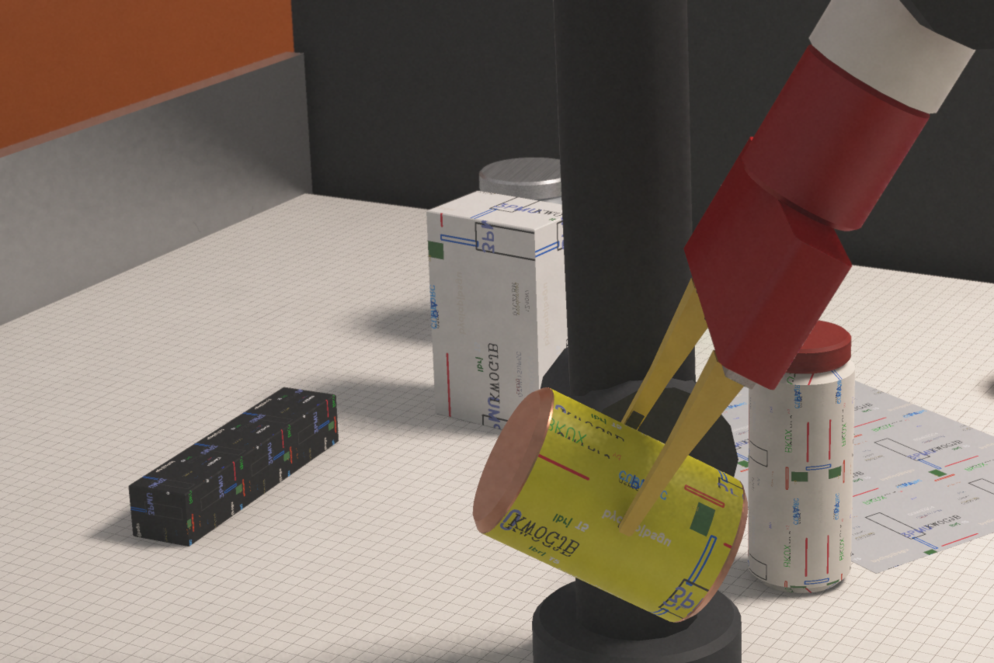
Q1. distance the box seen at [232, 466] and point [212, 33]
I need it in metres. Number only.
A1. 3.58

Q2. How much greater is the camera distance to point [181, 412] than to the can seen at [583, 497] (metres)? Number only.
A2. 0.61

Q3. Please determine how far apart the jar seen at [804, 468] and the can seen at [583, 497] are. I need it in metres. Number only.
A3. 0.30

